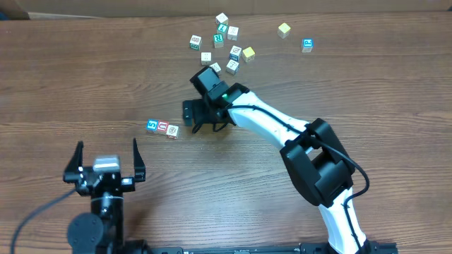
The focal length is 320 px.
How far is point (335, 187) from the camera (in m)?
0.53
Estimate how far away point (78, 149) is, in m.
0.63
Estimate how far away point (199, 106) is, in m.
0.83
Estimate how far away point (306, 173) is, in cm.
50.9
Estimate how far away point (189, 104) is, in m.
0.85
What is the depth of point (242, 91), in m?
0.67
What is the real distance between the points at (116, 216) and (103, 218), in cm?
7.0
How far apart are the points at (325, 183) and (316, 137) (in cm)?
7.9
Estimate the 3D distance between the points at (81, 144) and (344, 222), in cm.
52.4
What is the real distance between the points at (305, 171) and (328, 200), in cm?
7.5
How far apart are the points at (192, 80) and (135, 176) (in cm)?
25.5
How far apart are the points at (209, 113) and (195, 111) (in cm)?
5.1
